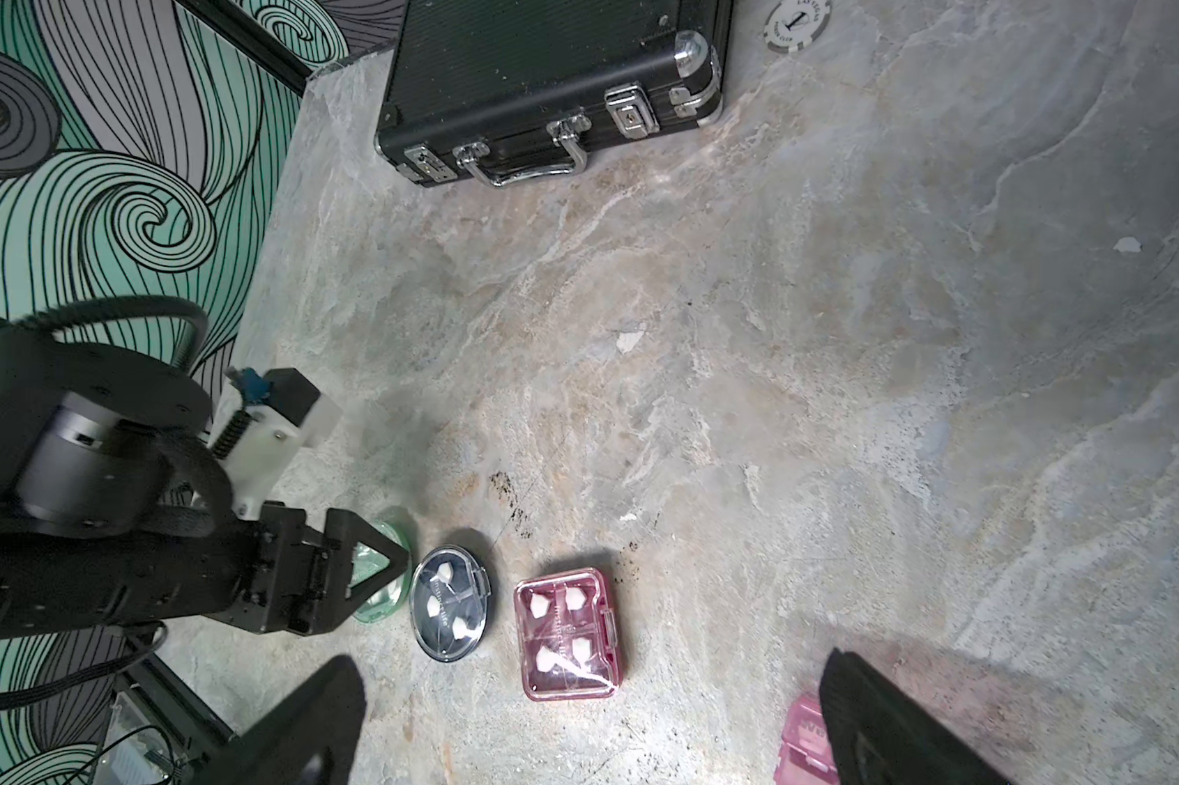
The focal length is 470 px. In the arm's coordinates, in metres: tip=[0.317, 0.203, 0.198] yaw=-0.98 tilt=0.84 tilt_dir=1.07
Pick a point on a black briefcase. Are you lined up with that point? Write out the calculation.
Black briefcase: at (520, 82)
Where the gripper would land if it went straight down: (741, 597)
Offset right in the picture: about -0.115 m
Offset up in the picture: about 0.324 m
Picture right, in the arm's axes = (cos(yaw), sin(yaw)) = (cos(-0.98), sin(-0.98)) = (0.557, -0.830)
Picture up, in the arm's axes = (-sin(yaw), cos(yaw)) = (0.830, 0.557)
Move = offset right * picture right + offset up * picture up = -0.115 * (0.557, -0.830) + 0.324 * (0.830, 0.557) = (0.205, 0.276) m
Target = tip + move = (0.317, 0.203) + (0.205, 0.276) = (0.522, 0.479) m
Distance to move = sqrt(0.205^2 + 0.276^2) = 0.344 m
Lined up (within 0.02 m)? 0.344 >= 0.02, so no
